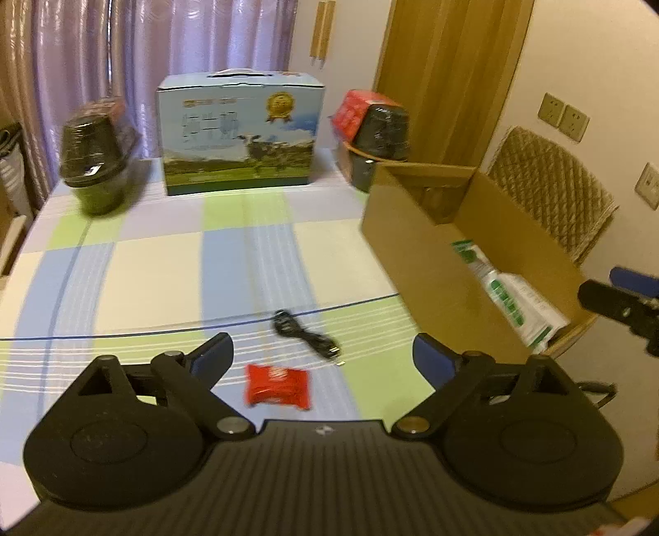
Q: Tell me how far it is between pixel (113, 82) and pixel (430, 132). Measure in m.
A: Around 1.303 m.
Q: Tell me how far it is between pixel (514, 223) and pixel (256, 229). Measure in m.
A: Around 0.422 m.
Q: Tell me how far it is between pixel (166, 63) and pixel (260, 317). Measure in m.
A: Around 1.328 m.
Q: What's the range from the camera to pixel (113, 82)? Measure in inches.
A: Around 36.8 in.
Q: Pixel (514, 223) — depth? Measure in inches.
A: Around 17.2 in.
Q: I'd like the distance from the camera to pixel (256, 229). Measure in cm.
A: Around 48.0 cm.
